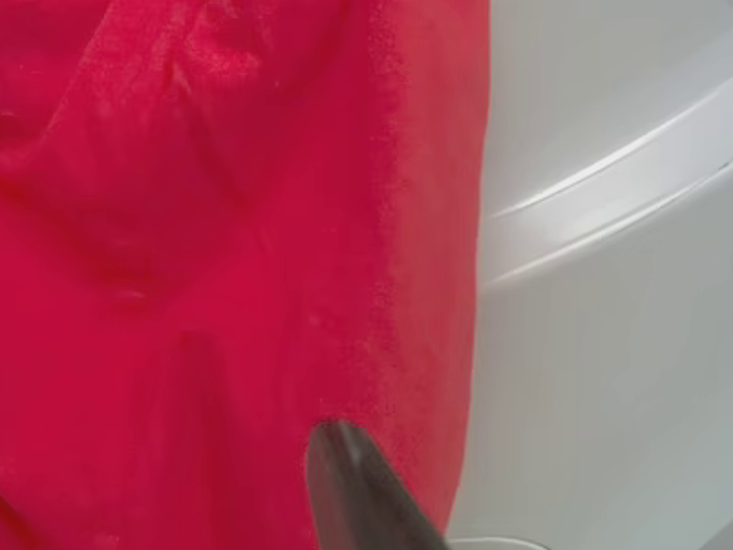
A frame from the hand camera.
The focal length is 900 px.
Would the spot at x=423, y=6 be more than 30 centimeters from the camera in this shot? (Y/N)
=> N
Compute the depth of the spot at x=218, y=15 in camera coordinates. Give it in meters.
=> 0.16 meters
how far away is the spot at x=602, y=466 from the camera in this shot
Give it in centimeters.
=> 33 centimeters
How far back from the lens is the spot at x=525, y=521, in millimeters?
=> 349 millimeters
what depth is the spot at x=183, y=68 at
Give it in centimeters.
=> 16 centimeters
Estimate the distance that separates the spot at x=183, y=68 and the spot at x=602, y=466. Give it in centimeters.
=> 23 centimeters
